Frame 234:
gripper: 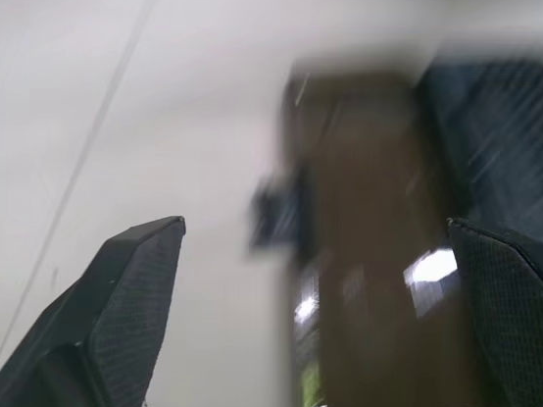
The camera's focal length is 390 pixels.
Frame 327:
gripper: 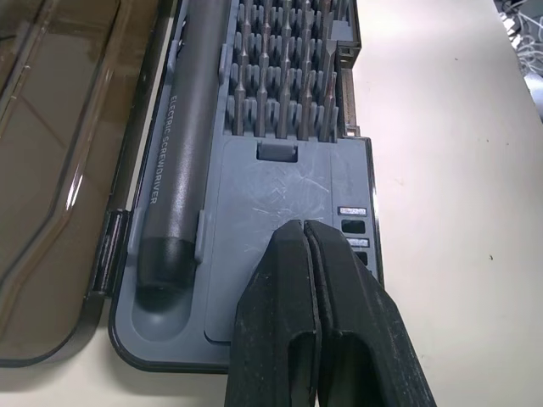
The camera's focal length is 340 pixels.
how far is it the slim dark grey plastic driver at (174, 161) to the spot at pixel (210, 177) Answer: roughly 13mm
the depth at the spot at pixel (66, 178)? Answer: Roughly 114mm.
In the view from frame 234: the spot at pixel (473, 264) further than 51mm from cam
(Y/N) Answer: Y
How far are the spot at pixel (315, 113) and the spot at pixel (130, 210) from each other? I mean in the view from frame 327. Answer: I'd say 74mm.
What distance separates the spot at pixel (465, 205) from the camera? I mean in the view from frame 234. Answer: Maybe 187mm.
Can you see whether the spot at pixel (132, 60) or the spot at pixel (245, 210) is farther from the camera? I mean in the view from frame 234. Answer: The spot at pixel (132, 60) is further away.
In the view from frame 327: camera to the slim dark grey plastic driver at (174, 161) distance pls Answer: 105mm, roughly.
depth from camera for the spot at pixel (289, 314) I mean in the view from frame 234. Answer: Maybe 176mm.
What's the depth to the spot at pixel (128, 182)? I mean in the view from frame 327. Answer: That's 120mm.
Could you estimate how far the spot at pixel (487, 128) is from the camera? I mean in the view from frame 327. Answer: I'd say 149mm.
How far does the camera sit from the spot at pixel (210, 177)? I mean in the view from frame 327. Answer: I'd say 112mm.
